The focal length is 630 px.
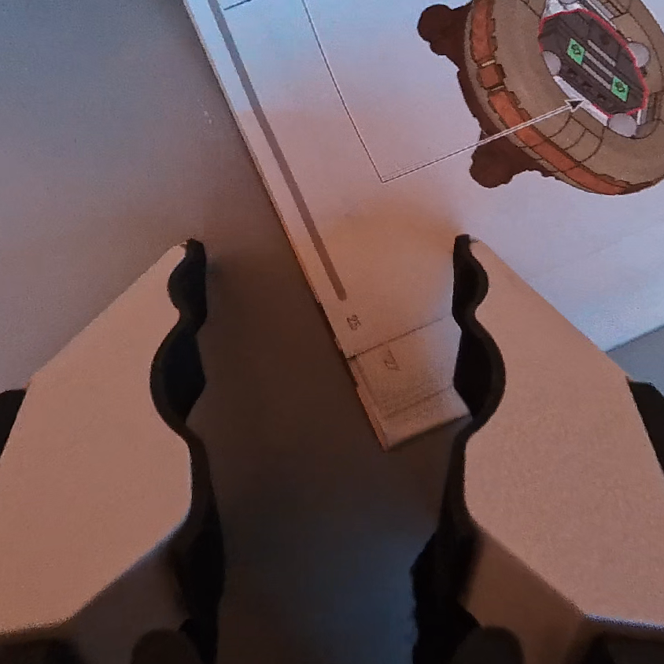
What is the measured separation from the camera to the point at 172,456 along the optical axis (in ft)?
0.27

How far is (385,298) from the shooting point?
0.15 m

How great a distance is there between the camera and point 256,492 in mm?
143

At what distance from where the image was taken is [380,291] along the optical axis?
15.3 centimetres

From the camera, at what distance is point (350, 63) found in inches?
6.47

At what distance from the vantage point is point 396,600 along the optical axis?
0.447 ft

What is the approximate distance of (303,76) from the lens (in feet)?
0.54
